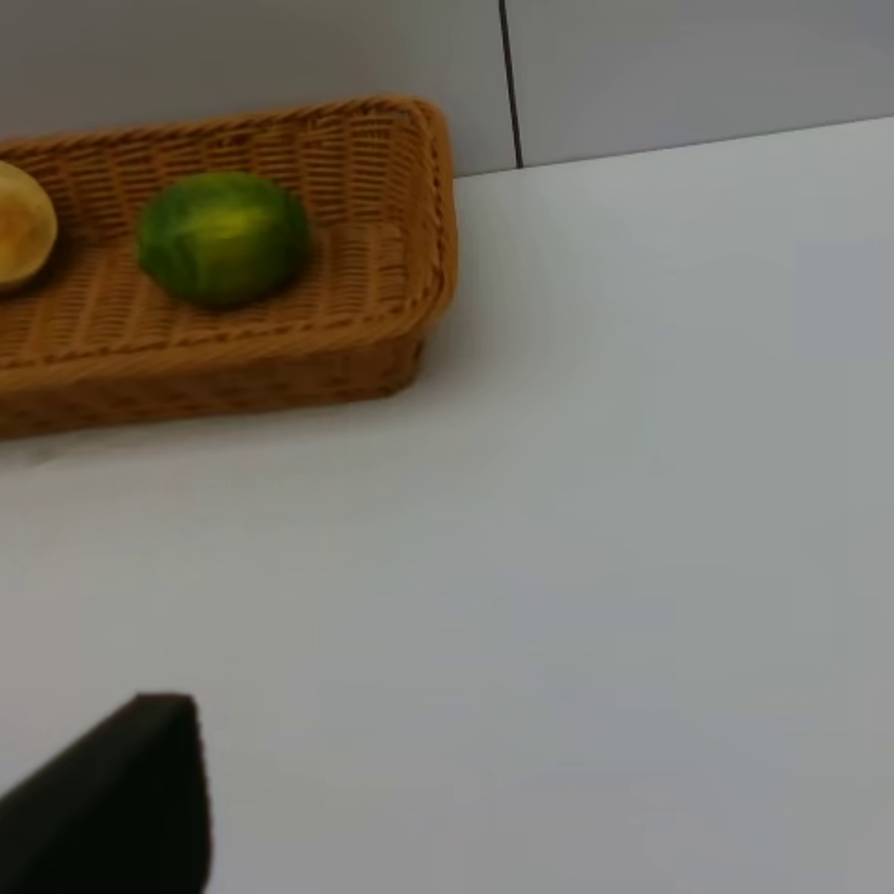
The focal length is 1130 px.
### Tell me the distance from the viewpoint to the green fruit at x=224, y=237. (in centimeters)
Roughly 54.6 centimetres.

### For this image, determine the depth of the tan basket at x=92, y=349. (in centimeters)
Roughly 49.6 centimetres.

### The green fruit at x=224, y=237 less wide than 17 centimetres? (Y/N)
Y.

